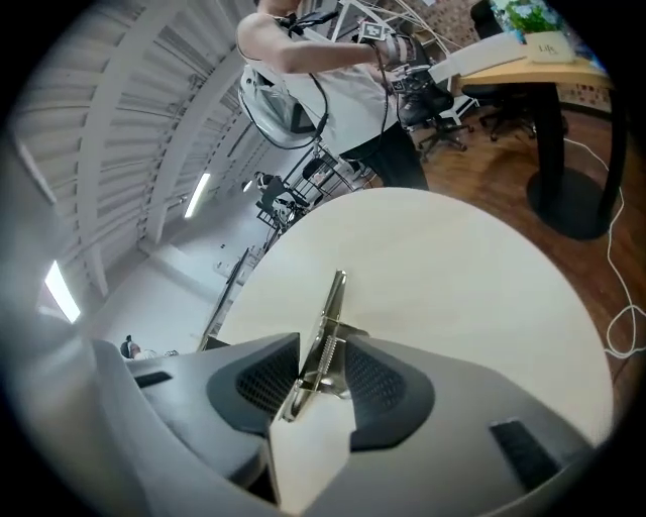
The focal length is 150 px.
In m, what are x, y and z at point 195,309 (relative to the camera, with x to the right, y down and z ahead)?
(-2.624, 1.108, 2.505)

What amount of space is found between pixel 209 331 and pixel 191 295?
71.31 inches

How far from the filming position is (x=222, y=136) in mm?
2759

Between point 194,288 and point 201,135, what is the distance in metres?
3.241

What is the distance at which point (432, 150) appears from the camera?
3.884ft

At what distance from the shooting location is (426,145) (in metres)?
1.276

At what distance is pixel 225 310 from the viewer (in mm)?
1341

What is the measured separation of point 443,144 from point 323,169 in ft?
5.651

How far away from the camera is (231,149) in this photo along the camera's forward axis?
10.964 ft

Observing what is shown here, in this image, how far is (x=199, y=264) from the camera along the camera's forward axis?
9.976ft

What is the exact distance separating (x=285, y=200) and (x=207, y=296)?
3.292 metres

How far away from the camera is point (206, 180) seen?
2533 mm

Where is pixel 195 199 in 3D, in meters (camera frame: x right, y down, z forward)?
(-2.749, -1.225, 2.613)

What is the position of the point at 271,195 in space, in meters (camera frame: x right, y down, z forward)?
(-0.449, -0.531, 1.243)

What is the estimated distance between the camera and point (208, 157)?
2867mm

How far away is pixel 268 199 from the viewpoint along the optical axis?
1.301m
